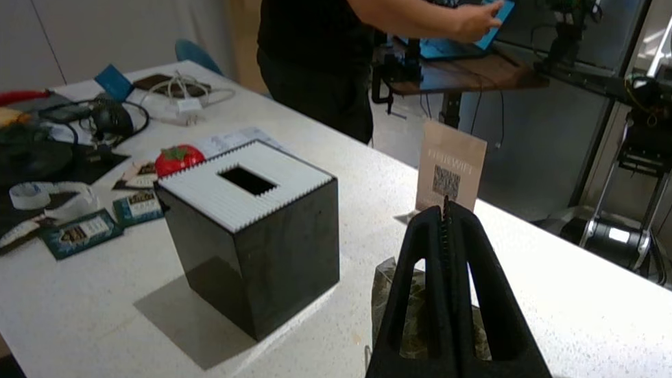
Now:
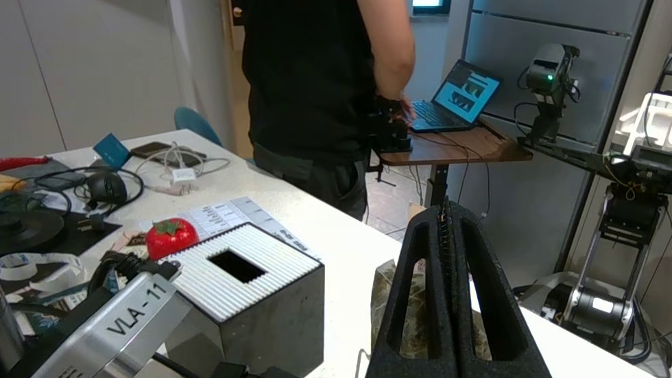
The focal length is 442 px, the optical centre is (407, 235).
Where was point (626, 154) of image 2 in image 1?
[650, 75]
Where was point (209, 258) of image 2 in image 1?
[219, 173]
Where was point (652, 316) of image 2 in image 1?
[667, 247]
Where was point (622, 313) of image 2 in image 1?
[638, 243]
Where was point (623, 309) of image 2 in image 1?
[640, 238]
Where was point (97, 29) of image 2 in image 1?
out of view
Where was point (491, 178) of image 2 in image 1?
[505, 107]
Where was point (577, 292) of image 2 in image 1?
[592, 223]
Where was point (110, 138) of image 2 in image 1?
[110, 70]
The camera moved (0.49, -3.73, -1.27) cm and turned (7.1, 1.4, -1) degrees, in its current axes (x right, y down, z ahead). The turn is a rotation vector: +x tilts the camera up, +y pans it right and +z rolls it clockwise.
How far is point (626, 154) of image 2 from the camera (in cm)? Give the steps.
In image 1: (650, 75)
Lens distortion: small
With the camera's turn undone = (650, 75) rotated by (-7.1, -1.4, 1) degrees = (630, 140)
Disparity in y = 140 - 154 = -14 px
Pixels from centre = 140 - 235 = -95 px
Depth = (focal length · move down - pixels from centre · move ahead) / disparity = (442 · (-3.73) - (-95) · (-1.27)) / (-14) = (-1648.66 - 120.65) / (-14) = -1769.31 / (-14) = 126.4 cm
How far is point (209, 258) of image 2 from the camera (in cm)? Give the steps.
In image 1: (219, 173)
Lens distortion: small
With the camera's turn undone = (219, 173) rotated by (-7.1, -1.4, 1) degrees = (209, 224)
Disparity in y = 224 - 258 = -34 px
Pixels from centre = 224 - 235 = -11 px
Depth = (focal length · move down - pixels from centre · move ahead) / disparity = (442 · (-3.73) - (-11) · (-1.27)) / (-34) = (-1648.66 - 13.97) / (-34) = -1662.63 / (-34) = 48.9 cm
